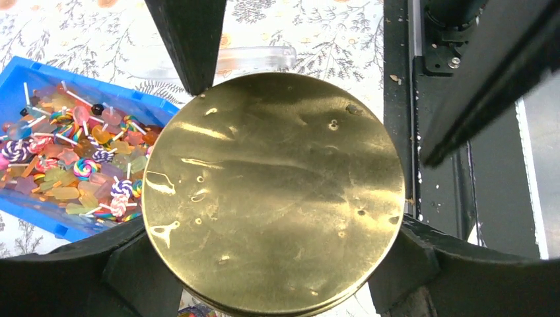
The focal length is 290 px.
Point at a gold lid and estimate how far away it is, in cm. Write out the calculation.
Position in the image: (273, 198)
Endpoints: (142, 194), (403, 194)
Size in pixels = 403 − 142 = 261 px
Real size ≈ 7.9 cm
Depth = focal length × real size ÷ size in pixels = 290 × 7.9 ÷ 261 = 8.8 cm
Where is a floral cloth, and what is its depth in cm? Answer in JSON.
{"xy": [82, 35], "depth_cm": 47.5}
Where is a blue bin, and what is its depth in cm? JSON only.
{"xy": [72, 227], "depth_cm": 25.3}
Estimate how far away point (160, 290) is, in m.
0.10
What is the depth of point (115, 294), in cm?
7.0
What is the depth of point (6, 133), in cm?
31.3
